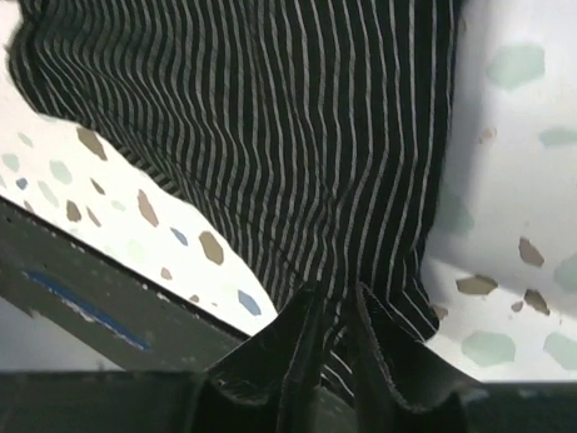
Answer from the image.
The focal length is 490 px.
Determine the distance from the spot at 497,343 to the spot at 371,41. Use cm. 10.7 centimetres
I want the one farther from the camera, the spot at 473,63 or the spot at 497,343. the spot at 497,343
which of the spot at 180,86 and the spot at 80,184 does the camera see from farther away the spot at 80,184
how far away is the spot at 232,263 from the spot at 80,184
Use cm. 10.2 centimetres
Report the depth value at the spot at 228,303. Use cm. 25.0 centimetres
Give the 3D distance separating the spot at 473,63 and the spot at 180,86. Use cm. 10.5 centimetres
